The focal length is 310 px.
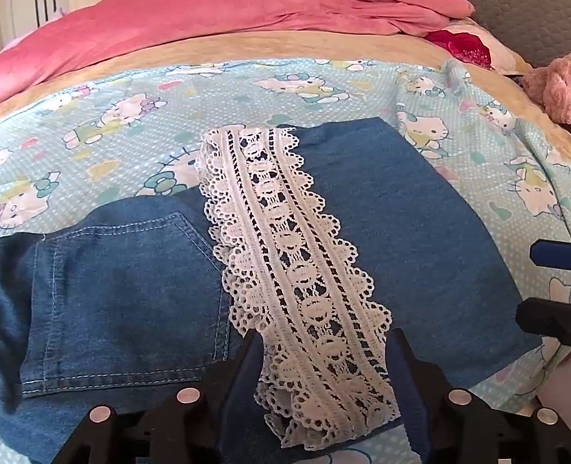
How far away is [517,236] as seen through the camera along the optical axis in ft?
0.673

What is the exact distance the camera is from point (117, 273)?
0.494 feet

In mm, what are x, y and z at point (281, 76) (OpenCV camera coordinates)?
(-10, -224, 406)

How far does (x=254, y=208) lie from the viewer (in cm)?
17.3

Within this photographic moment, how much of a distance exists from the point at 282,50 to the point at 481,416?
605 millimetres

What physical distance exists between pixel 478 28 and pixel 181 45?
1.048 metres

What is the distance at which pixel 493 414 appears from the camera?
56mm

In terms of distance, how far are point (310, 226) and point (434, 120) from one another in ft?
0.962

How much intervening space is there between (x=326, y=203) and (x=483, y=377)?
0.138 m

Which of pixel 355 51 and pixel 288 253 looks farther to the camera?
pixel 355 51

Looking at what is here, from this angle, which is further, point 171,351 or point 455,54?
point 455,54

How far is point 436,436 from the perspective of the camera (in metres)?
0.057

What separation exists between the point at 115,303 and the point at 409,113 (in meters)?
0.381

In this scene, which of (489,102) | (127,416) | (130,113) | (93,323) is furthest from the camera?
(489,102)

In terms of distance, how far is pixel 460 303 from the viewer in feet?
0.492

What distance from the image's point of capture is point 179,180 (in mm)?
237

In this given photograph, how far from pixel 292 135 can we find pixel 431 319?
0.525 ft

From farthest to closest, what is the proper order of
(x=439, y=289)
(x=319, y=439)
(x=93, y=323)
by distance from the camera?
(x=439, y=289), (x=93, y=323), (x=319, y=439)

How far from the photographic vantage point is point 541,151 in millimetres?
343

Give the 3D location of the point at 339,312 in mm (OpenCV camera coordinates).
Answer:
(25, 37, 139)

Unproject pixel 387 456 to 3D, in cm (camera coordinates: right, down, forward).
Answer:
(5.0, 11.6, 12.2)

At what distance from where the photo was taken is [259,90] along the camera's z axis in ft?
1.196

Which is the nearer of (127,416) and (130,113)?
(127,416)
